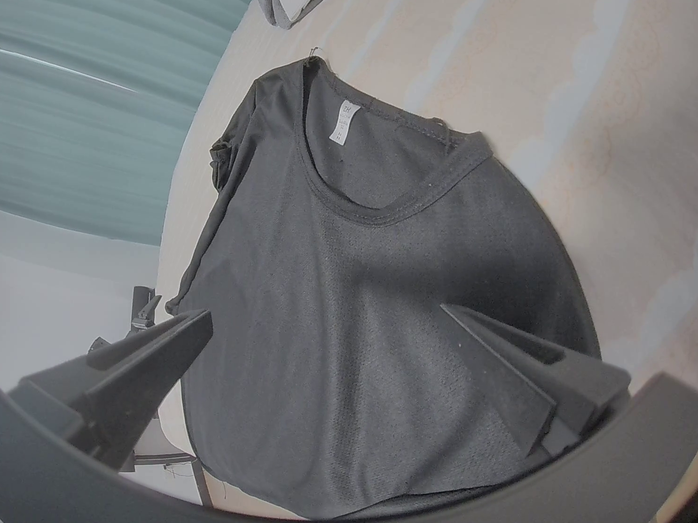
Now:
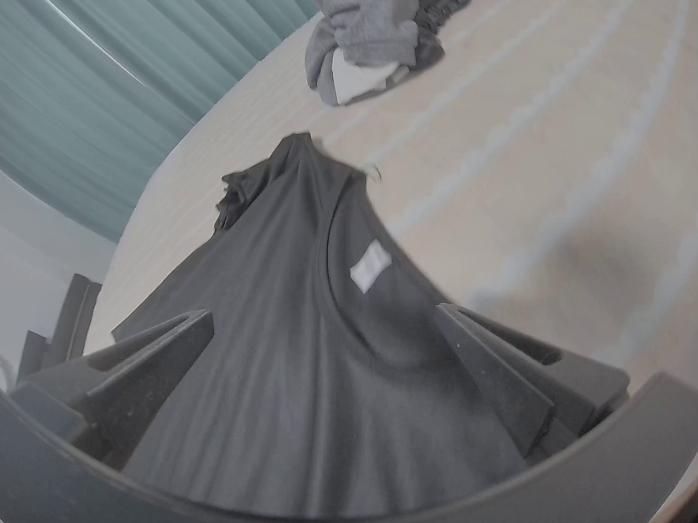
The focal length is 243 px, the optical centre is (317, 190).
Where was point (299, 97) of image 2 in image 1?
[265, 39]
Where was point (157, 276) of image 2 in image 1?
[191, 238]
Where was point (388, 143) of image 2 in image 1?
[330, 28]
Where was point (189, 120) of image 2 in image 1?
[191, 109]
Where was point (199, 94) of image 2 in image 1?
[194, 83]
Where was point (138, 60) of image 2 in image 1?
[125, 74]
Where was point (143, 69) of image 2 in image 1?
[132, 81]
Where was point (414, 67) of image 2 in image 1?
out of view
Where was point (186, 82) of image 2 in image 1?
[176, 78]
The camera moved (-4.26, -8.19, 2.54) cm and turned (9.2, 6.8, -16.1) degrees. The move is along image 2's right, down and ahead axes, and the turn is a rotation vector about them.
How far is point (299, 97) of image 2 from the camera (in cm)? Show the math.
In image 1: (265, 39)
Lens distortion: too large to triangulate
Estimated depth ≈ 44.4 cm
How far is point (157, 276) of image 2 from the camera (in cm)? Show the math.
In image 1: (191, 238)
Lens distortion: too large to triangulate
Estimated depth ≈ 41.8 cm
